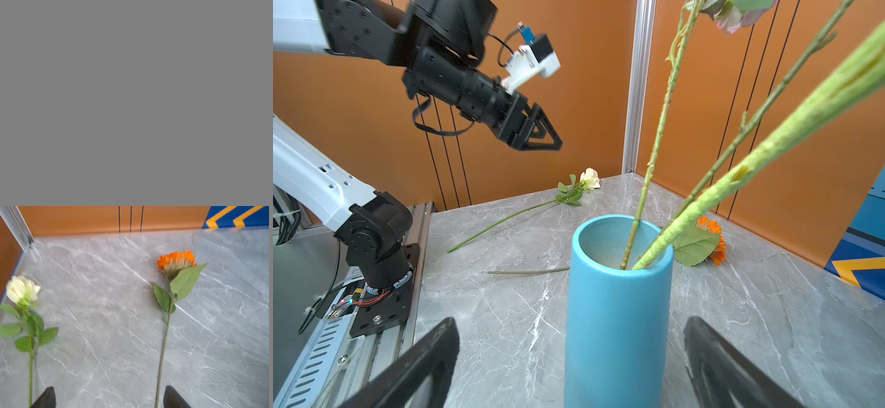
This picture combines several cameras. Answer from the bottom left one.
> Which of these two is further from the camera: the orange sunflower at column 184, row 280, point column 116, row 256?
point column 116, row 256
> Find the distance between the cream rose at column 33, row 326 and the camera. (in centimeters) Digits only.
33.3
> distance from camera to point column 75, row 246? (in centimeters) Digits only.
48.0
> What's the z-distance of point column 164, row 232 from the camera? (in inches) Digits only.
20.7
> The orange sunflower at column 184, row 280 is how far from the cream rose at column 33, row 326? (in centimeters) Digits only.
35.6
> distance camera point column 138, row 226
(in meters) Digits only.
0.543
